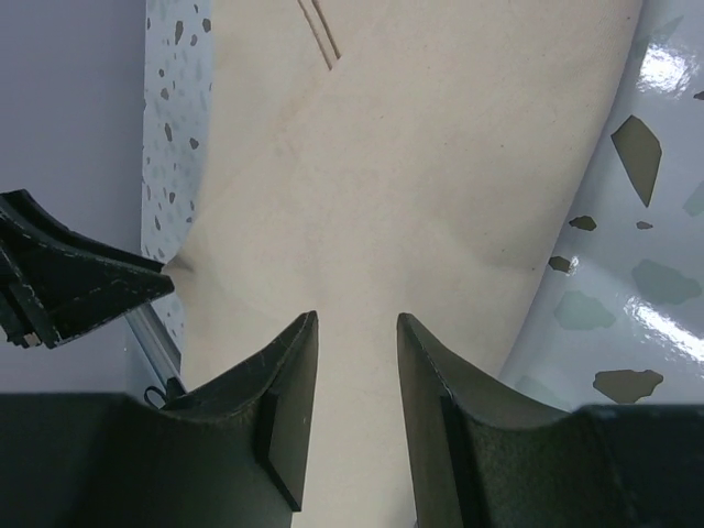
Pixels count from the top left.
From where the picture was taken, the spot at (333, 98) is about 24 centimetres away.
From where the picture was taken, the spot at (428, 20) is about 20 centimetres away.
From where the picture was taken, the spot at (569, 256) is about 18 centimetres away.
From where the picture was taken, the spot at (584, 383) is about 19 centimetres away.
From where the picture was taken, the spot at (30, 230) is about 27 centimetres away.
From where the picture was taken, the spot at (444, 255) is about 21 centimetres away.
